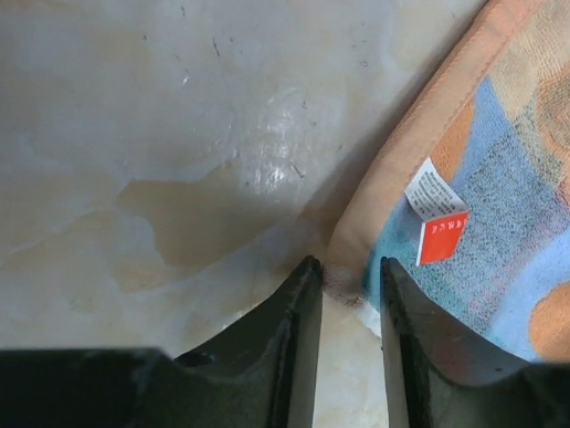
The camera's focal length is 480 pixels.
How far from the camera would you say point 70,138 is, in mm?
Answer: Somewhere near 116 mm.
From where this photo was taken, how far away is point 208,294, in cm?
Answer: Around 14 cm.
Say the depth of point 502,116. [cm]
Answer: Depth: 16 cm.
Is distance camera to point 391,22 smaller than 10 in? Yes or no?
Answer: Yes.
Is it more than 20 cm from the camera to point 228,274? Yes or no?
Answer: No.
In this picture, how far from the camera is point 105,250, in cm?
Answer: About 13 cm from the camera.
